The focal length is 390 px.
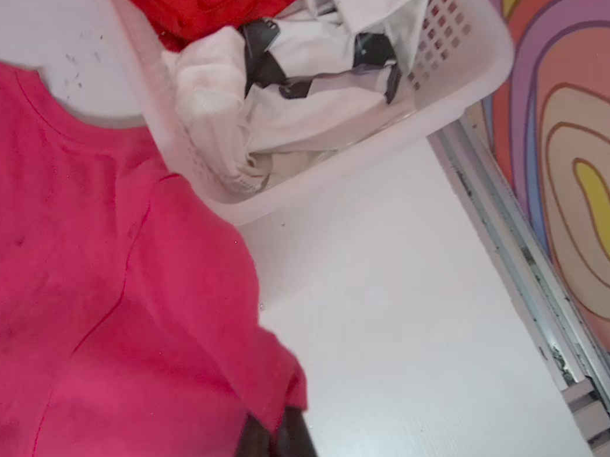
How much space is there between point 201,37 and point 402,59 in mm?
184

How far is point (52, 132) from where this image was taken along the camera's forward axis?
0.348 m

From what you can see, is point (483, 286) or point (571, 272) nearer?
point (483, 286)

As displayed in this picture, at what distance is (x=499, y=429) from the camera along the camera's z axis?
0.351m

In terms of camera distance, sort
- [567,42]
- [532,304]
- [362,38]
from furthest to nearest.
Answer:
[532,304], [362,38], [567,42]

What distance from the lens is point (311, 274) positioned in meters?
0.361

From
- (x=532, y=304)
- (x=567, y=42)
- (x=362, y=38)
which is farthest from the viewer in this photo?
(x=532, y=304)

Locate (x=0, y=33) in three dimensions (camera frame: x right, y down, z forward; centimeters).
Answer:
(-32.7, -19.6, 38.2)

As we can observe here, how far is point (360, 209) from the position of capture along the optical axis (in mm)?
373

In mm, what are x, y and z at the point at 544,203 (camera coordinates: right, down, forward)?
(232, -25, 405)

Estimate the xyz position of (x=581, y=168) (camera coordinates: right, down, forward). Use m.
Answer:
(0.229, -0.049, 0.346)

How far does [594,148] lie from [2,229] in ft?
1.622

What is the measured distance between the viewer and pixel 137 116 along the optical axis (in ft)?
1.229

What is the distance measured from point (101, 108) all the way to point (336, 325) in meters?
0.303

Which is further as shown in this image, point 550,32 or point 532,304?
point 532,304

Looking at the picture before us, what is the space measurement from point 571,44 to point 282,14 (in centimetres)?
24.4

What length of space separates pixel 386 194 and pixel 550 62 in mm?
163

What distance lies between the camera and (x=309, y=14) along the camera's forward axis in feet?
1.191

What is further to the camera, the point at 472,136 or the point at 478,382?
the point at 472,136

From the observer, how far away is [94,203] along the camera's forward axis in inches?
12.57

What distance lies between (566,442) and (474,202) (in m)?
0.203

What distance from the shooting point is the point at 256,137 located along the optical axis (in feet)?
1.055

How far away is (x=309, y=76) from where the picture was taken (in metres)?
0.347
